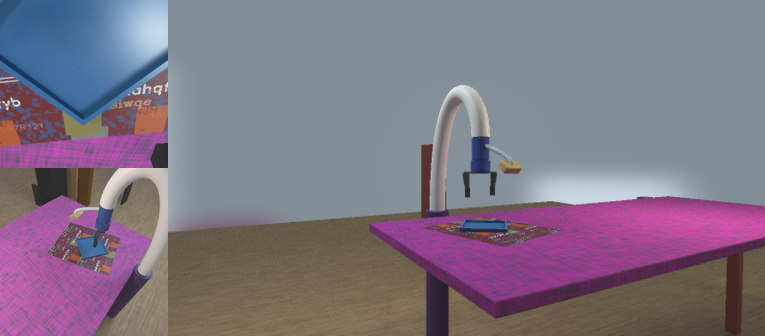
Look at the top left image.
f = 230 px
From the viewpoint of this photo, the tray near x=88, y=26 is 7.6in away.
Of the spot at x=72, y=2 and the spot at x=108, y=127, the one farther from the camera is the spot at x=108, y=127.
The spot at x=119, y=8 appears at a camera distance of 7.4in.
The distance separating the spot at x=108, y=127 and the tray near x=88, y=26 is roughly 5.1in.
